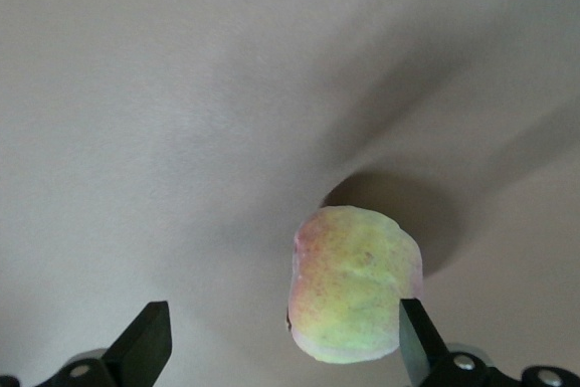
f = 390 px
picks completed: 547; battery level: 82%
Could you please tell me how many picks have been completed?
547 picks have been completed.

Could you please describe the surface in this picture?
It is a plain, smooth, light grey surface with some soft shadows on it.

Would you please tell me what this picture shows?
The picture shows a yellow-green and pink fruit, which looks like a peach, on a plain pale surface, with two black gripper fingers reaching in from the bottom corners.

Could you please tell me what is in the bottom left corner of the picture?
It is a black gripper finger with a metal screw in it.

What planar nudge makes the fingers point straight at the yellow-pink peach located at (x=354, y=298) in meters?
right by 0.029 meters; up by 0.002 meters

